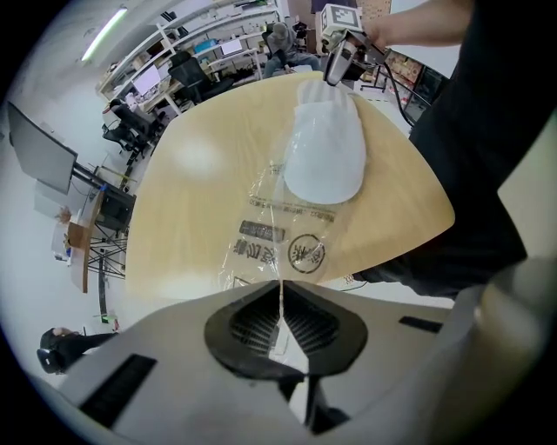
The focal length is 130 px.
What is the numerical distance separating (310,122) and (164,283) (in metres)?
0.323

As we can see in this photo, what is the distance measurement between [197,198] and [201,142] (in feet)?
0.498

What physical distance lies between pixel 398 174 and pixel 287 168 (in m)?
0.163

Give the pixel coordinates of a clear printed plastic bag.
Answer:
(279, 234)

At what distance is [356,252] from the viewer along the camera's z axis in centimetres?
13.0

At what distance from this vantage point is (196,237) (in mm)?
163

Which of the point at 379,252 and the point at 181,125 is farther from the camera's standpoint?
the point at 181,125

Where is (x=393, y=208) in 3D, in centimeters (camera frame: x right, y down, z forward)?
(14.3, -1.4, 13.5)

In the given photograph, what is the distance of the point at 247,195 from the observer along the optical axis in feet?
0.562

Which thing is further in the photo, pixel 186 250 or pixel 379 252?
pixel 186 250

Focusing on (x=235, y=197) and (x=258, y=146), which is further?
(x=258, y=146)

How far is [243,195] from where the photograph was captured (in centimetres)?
17.3

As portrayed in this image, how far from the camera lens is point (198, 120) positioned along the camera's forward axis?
292 millimetres

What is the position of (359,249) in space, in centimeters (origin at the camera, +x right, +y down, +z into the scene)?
(8.7, 3.4, 13.0)

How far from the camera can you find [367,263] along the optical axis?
0.132 meters

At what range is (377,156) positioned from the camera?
16.3 cm

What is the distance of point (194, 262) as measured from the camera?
5.94 inches

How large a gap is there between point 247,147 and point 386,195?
225mm
